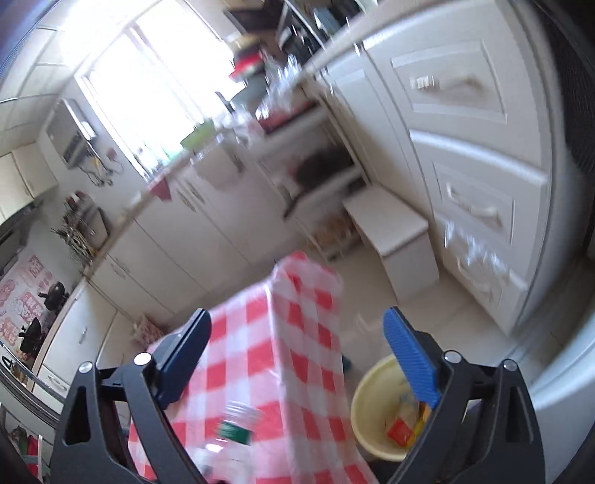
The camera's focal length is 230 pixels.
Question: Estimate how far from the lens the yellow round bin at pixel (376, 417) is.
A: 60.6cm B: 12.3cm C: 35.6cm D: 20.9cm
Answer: C

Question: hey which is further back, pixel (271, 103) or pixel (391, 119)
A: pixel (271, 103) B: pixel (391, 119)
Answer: A

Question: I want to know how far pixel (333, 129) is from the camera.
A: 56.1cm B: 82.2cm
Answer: B

